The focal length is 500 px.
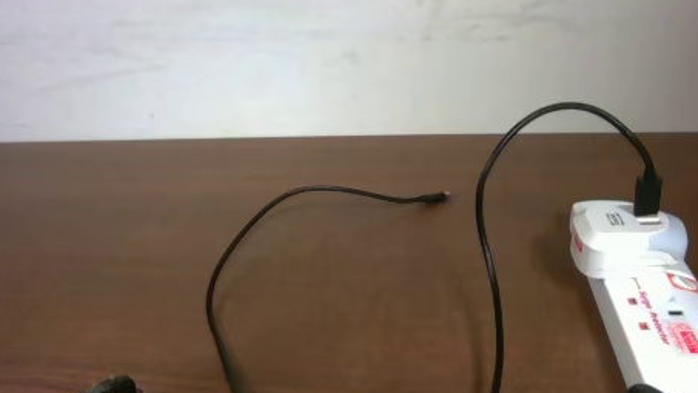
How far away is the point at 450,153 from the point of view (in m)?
0.57

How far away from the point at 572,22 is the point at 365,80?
0.24 meters

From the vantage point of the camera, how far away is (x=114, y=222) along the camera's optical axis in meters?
0.51

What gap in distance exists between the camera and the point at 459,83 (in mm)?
589

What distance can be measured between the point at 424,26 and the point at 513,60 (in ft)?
0.36

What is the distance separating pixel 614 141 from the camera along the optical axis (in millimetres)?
567

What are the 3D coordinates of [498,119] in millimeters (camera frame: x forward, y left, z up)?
(602, -183, 94)

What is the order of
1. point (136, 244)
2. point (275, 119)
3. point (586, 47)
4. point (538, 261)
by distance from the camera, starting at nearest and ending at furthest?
point (538, 261) → point (136, 244) → point (586, 47) → point (275, 119)

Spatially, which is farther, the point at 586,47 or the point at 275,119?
the point at 275,119

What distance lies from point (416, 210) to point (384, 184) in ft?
0.21

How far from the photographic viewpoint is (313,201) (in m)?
0.51

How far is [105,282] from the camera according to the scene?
0.42m

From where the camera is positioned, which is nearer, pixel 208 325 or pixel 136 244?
pixel 208 325

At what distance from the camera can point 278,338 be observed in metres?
0.35

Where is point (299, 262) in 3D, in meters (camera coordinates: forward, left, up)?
(0.420, 0.040, -0.056)

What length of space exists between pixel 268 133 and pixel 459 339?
0.41 metres

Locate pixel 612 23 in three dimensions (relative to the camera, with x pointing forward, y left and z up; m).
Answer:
(0.532, -0.287, 0.188)

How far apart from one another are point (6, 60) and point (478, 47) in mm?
581

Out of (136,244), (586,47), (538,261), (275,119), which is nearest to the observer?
(538,261)

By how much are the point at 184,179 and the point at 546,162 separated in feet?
1.32

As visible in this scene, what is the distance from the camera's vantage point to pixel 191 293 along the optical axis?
0.40m

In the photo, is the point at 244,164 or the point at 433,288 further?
the point at 244,164

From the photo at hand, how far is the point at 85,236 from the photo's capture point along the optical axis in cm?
48.8
